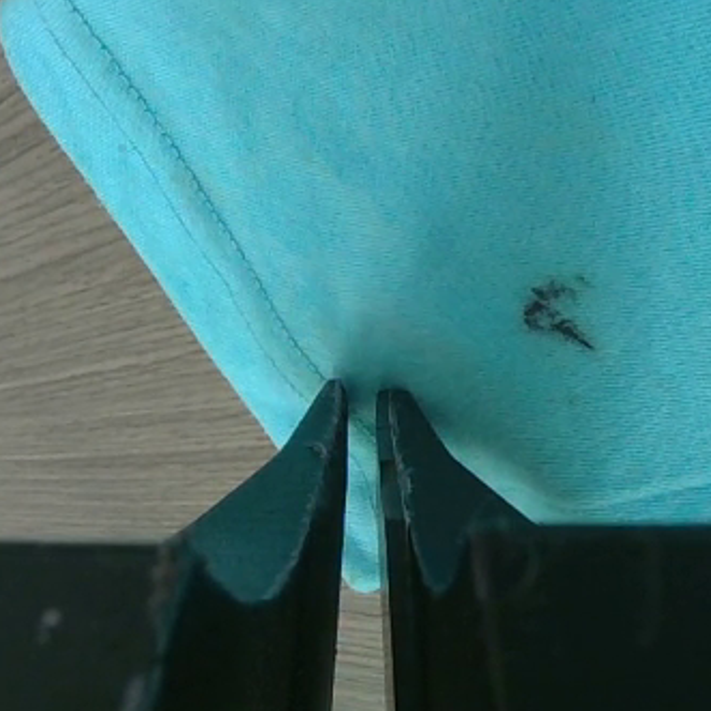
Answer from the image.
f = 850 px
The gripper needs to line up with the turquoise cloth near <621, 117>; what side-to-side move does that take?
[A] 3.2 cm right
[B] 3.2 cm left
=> A
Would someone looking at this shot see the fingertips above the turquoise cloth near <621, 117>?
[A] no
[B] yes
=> A
